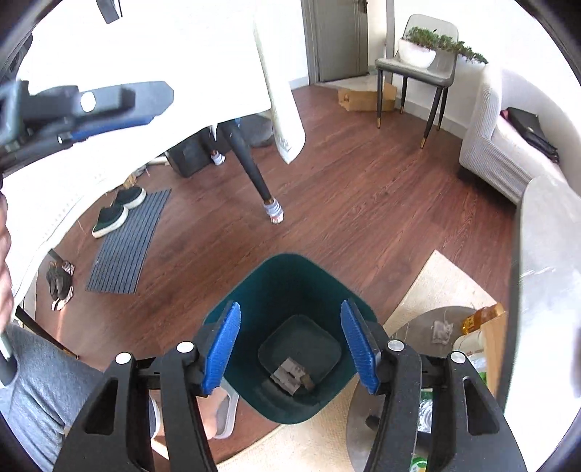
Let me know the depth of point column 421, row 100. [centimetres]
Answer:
Roughly 113.3cm.
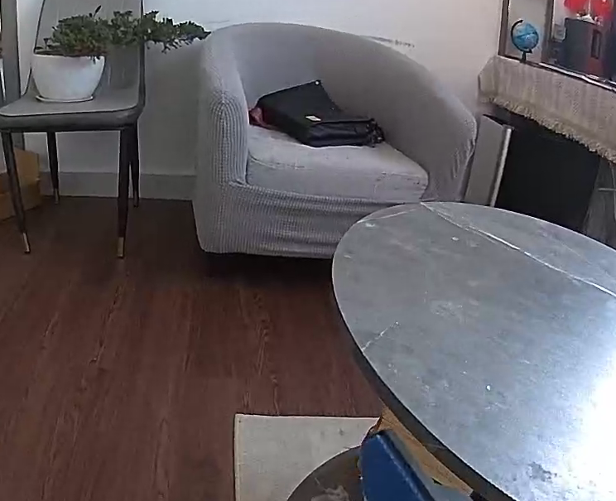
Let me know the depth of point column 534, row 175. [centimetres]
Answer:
Roughly 172.0cm.
